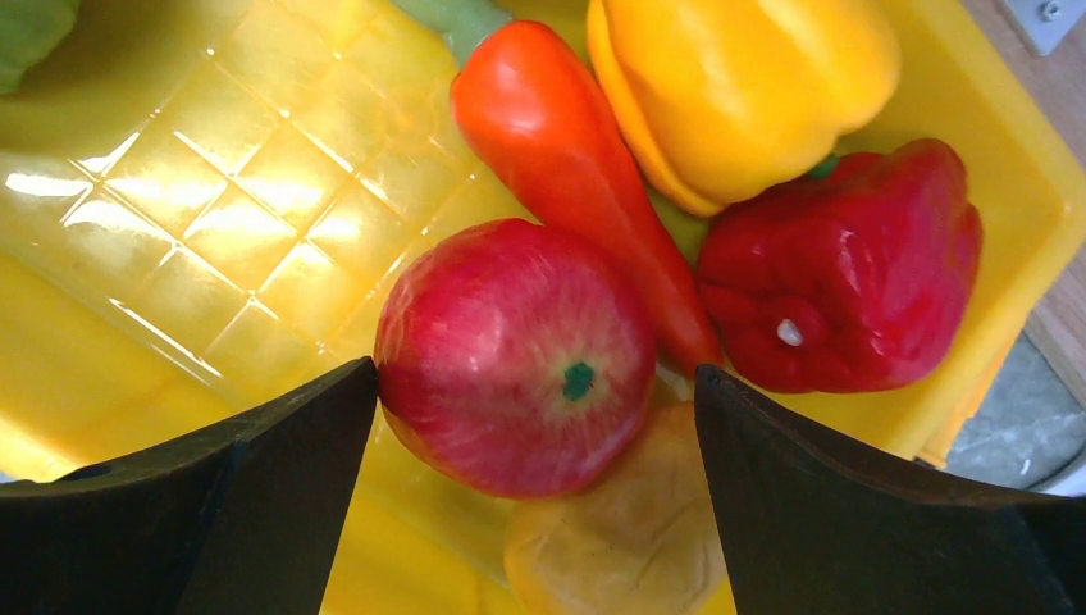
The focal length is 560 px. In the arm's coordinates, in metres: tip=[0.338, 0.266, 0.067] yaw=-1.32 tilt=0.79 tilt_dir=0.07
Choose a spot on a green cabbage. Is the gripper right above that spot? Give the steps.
Green cabbage: pixel (32, 35)
Spot straight below the gripper: (531, 374)
Gap right in the image ~ -0.114 m
Gap up in the image ~ 0.083 m
Image right, in the arm's axes = (cos(yaw), sin(yaw)) = (cos(-1.32), sin(-1.32)) = (0.248, -0.969)
Image up, in the arm's axes = (-sin(yaw), cos(yaw)) = (0.969, 0.248)
Move = gap right * image right + gap up * image up = -0.114 * (0.248, -0.969) + 0.083 * (0.969, 0.248) = (0.052, 0.131) m
New position = tip + move = (0.338, 0.266) + (0.052, 0.131) = (0.390, 0.397) m
Length of the move = sqrt(0.052**2 + 0.131**2) = 0.141 m
Lined up (within 0.02 m)? 0.141 >= 0.02, so no
